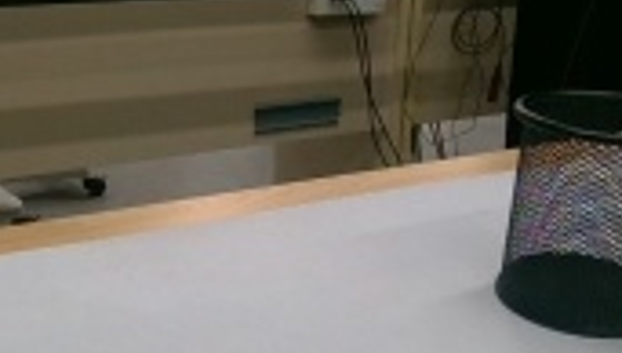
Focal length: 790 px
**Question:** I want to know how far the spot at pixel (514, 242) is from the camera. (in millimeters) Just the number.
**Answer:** 397

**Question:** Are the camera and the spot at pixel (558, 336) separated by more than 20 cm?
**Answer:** yes

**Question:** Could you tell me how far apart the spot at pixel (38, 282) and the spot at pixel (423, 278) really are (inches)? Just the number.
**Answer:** 8.1

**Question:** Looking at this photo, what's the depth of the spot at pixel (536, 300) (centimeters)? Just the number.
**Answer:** 38.5

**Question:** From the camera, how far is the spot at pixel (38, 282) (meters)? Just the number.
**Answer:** 0.404

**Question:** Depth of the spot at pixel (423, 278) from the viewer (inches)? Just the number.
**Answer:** 16.9

